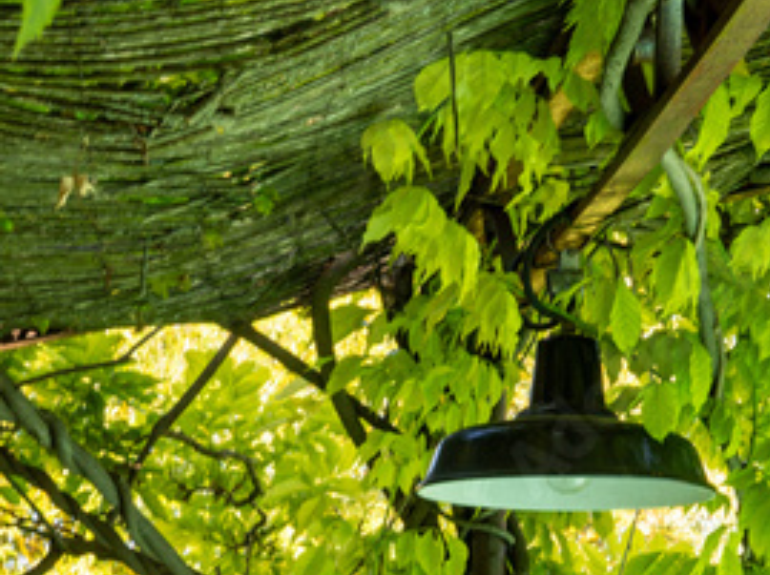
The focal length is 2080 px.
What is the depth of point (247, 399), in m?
3.622
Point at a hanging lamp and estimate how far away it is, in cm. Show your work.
Pixel: (565, 447)
Edge pixels: (436, 450), (697, 453)
Size in pixels = √((697 - 436)² + (453 - 450)²) = 261 px
Real size ≈ 27.5 cm
Distance from the camera = focal length · real size / size in pixels = 2080 · 27.5 / 261 = 219.2 cm
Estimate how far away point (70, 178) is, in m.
2.372
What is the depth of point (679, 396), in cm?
245.0
